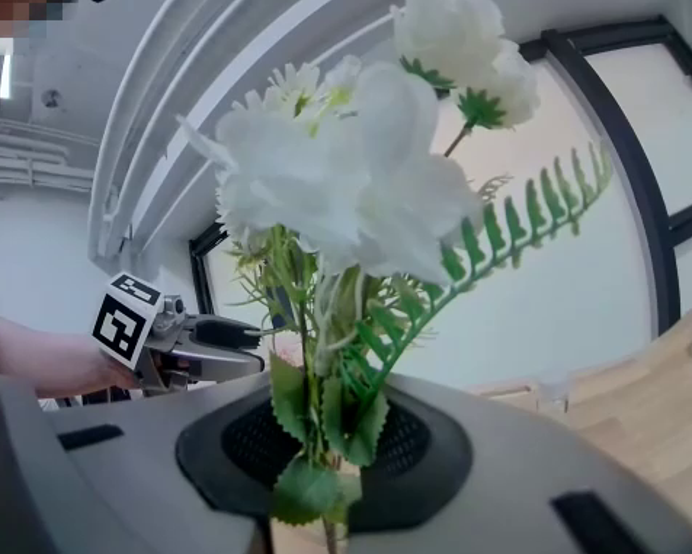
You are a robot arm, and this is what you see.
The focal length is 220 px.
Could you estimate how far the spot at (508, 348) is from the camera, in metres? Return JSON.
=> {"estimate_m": 0.727}
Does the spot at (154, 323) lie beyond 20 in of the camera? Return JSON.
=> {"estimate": false}
